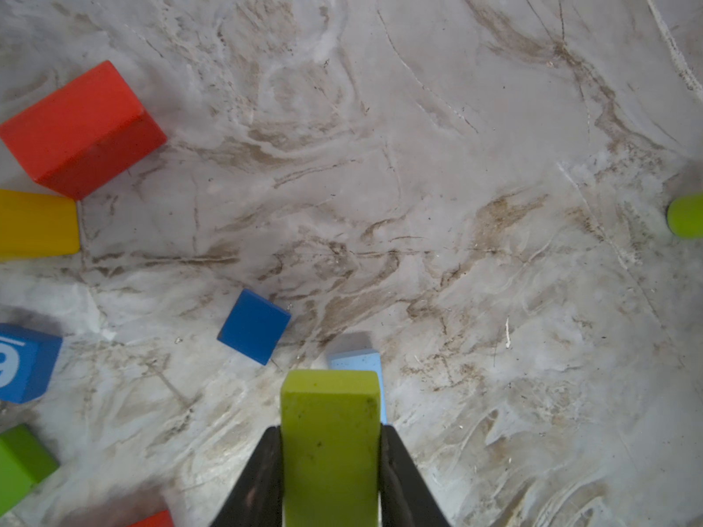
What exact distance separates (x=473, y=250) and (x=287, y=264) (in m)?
0.123

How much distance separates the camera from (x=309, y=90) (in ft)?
0.627

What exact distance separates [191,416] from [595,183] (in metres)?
0.305

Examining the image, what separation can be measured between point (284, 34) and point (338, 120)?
6.0 cm

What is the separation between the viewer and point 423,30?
0.211 meters

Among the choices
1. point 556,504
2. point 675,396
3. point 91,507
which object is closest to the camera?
point 91,507

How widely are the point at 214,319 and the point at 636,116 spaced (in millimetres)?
329

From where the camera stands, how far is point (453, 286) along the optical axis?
19.8 cm

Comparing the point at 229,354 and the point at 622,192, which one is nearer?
the point at 229,354

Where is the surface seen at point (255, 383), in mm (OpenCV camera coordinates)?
(-57, 67, 169)

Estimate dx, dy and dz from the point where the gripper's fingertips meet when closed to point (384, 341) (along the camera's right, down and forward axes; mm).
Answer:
(26, -9, 94)

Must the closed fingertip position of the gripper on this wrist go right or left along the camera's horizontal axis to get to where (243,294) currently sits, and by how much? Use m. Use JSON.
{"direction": "left", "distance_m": 0.053}

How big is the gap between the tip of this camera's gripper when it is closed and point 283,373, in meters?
0.088

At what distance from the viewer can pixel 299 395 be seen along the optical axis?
0.280ft

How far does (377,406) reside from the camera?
0.280ft

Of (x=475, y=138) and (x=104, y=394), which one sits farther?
(x=475, y=138)

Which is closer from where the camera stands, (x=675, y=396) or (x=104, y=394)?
(x=104, y=394)

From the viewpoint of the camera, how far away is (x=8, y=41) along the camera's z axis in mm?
161

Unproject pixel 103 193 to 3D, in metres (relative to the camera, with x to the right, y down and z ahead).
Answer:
(-0.142, -0.037, 0.163)

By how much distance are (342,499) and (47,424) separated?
17.4 centimetres

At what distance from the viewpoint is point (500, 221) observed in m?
0.209

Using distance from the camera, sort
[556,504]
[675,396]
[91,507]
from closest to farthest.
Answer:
[91,507]
[556,504]
[675,396]

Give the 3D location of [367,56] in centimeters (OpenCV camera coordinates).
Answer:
(1.0, -12.6, 20.1)

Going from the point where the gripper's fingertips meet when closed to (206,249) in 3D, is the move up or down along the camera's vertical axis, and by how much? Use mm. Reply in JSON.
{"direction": "up", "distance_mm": 62}

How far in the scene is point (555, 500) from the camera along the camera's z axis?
0.198 m

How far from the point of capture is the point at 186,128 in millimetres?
175

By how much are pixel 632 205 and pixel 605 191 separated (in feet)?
0.079
